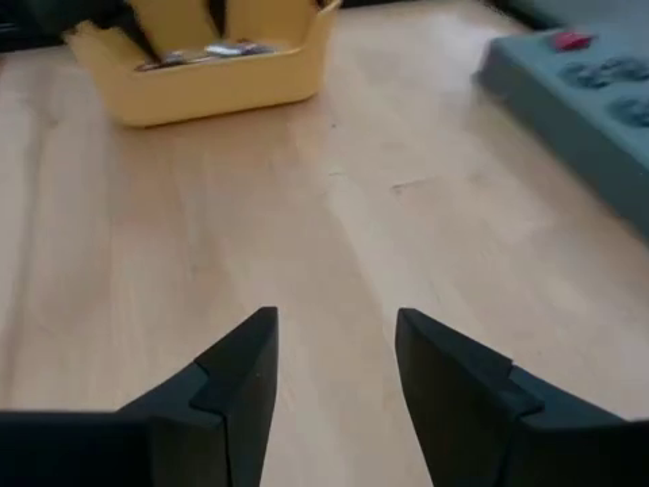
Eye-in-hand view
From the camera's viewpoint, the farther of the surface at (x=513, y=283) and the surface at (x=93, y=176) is the surface at (x=93, y=176).
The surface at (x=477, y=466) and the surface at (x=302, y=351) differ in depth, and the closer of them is the surface at (x=477, y=466).
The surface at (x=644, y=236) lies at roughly 27.8 cm from the camera.
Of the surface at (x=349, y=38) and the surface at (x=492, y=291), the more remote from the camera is the surface at (x=349, y=38).
